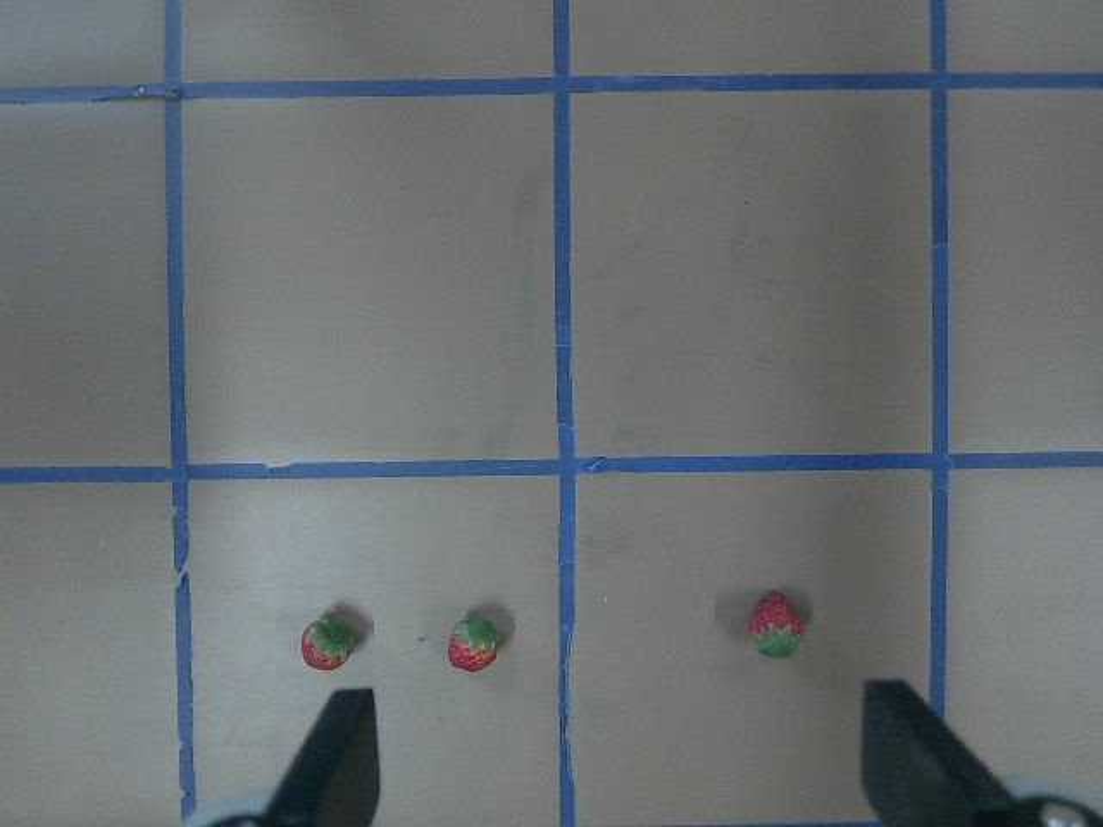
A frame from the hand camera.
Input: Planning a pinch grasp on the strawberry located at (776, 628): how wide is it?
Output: 3.2 centimetres.
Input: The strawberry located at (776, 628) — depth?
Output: 48.4 centimetres.
